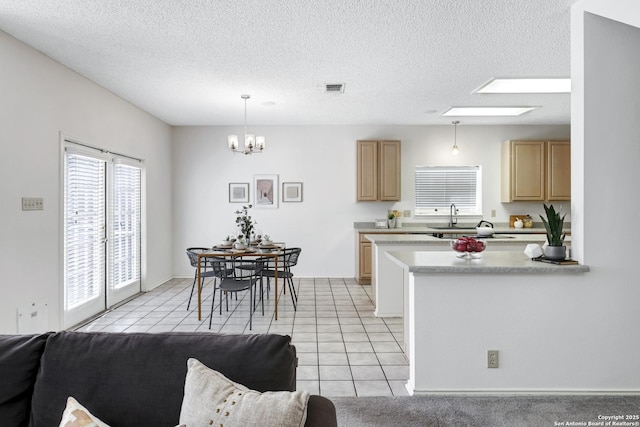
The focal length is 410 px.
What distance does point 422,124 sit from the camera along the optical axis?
696 cm

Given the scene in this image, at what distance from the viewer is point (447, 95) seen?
5078 mm

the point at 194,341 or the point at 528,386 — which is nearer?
the point at 194,341

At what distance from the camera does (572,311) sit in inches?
103

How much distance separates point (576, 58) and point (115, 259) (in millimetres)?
5176

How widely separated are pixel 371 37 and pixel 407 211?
4125 millimetres

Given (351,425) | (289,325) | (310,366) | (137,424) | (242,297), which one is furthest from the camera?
(242,297)

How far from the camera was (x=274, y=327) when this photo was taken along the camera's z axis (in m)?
4.19

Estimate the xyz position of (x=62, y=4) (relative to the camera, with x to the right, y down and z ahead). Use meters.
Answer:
(-1.76, -1.43, 2.79)

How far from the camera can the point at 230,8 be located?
9.33 ft

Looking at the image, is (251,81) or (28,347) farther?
(251,81)

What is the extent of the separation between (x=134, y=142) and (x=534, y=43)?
4839mm

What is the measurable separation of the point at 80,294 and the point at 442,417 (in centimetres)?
384

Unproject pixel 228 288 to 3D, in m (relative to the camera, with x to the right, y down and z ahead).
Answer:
(-0.93, 0.77, 4.16)

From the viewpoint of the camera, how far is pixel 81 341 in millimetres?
1389

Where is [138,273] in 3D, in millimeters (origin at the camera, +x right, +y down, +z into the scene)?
(-2611, 863, 5863)

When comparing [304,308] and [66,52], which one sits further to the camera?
[304,308]

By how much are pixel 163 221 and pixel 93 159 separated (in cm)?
219

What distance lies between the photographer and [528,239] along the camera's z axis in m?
4.41

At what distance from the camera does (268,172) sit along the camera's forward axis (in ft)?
23.1

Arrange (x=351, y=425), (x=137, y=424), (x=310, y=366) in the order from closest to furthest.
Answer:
1. (x=137, y=424)
2. (x=351, y=425)
3. (x=310, y=366)

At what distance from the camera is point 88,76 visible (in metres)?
4.31

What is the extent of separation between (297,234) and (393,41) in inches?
165
